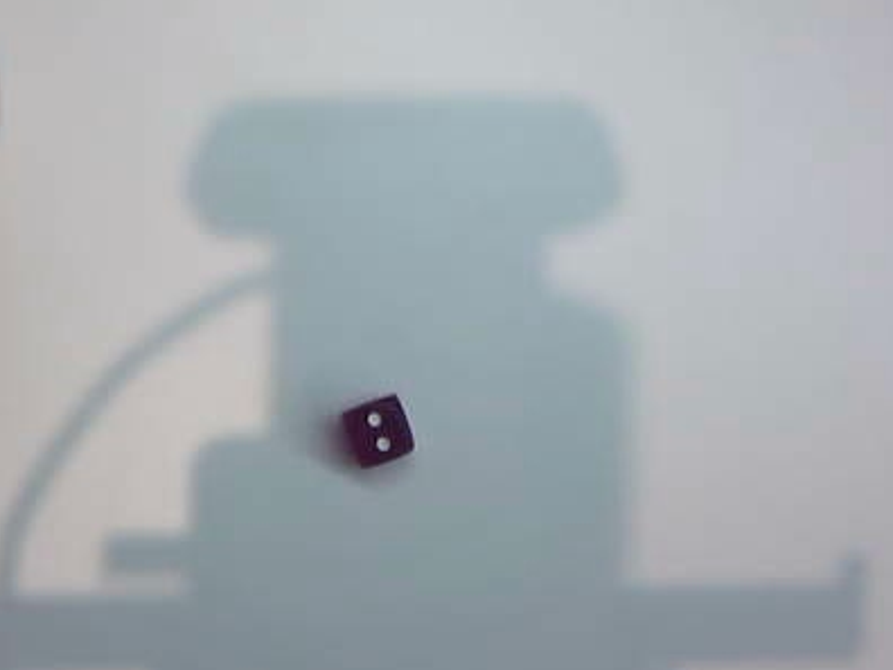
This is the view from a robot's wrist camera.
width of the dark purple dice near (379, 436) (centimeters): 1.2
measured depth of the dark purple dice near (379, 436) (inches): 7.8
